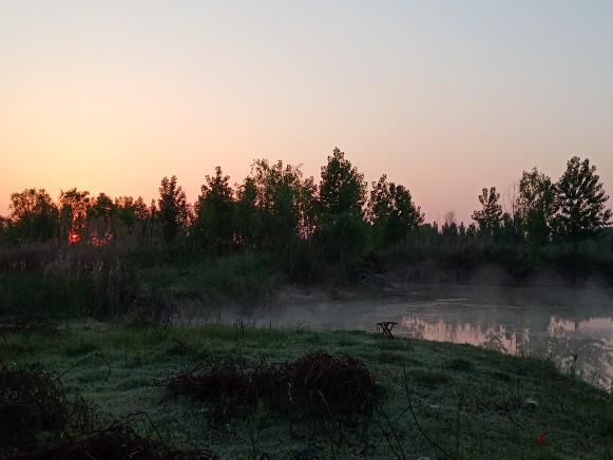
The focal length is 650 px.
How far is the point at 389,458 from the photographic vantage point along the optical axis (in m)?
5.13

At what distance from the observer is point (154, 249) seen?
1018 inches

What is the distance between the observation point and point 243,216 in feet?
102

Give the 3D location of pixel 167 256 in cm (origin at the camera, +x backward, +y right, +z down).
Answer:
(-2561, -542, 105)

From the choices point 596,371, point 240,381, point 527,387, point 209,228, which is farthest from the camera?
point 209,228

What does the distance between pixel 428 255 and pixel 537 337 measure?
2082cm

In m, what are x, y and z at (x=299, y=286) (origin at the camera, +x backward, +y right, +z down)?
(-25.19, -0.27, 2.18)

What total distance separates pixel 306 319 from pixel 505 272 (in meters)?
20.6

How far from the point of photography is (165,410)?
6111 mm

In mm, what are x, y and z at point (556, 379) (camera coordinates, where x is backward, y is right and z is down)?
(-8967, 3481, 2078)

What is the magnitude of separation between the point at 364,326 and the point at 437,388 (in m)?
9.32

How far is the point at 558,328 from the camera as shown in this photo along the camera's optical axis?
17.8m

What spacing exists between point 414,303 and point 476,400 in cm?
1762

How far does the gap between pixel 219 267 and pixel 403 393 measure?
17.3 meters

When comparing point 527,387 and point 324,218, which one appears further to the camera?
point 324,218

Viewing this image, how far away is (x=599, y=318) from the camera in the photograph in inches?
809

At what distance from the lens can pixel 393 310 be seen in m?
21.5

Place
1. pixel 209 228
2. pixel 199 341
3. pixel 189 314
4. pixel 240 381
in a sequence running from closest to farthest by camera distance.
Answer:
pixel 240 381 → pixel 199 341 → pixel 189 314 → pixel 209 228

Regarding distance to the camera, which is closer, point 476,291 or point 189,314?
point 189,314

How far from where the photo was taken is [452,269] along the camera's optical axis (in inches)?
1420

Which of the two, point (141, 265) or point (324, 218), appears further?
point (324, 218)

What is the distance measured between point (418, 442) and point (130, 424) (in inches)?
95.4

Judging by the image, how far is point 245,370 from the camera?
24.6 feet
